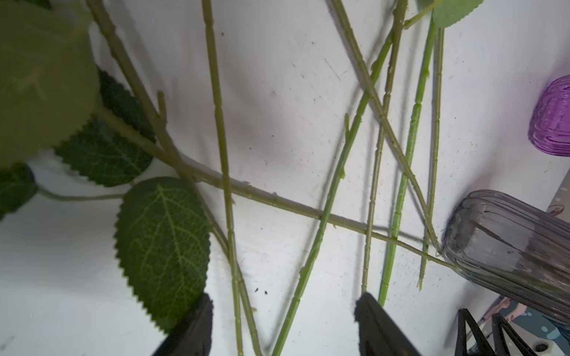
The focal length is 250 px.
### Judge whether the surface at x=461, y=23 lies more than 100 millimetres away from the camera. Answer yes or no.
yes

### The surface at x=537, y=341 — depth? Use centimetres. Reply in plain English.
Relative to the camera, the surface at x=537, y=341 sits at a depth of 41.8 centimetres.

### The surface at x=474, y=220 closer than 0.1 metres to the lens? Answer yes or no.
no

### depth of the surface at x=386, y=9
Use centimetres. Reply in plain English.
Looking through the camera, the surface at x=386, y=9 is about 14.2 centimetres away.

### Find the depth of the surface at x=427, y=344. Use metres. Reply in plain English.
The distance between the lens and the surface at x=427, y=344 is 0.400 metres.

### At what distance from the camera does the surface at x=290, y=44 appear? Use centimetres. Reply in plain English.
In camera coordinates, the surface at x=290, y=44 has a depth of 11.7 centimetres.

